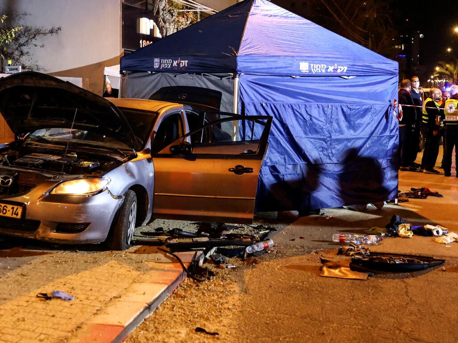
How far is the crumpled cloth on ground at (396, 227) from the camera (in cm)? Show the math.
Edge pixels: (384, 227), (411, 227)
True size ≈ 31.3 cm
Apparent size = 411 - 384 = 27 px
Focal length ≈ 680 px
Depth = focal length × true size / apparent size = 680 × 31.3 / 27 = 788.3 cm
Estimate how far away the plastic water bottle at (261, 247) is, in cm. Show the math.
Edge pixels: (245, 251), (274, 243)
True size ≈ 30.6 cm
Apparent size = √((274 - 245)² + (251 - 243)²) = 30 px
Depth = focal length × true size / apparent size = 680 × 30.6 / 30 = 693.6 cm
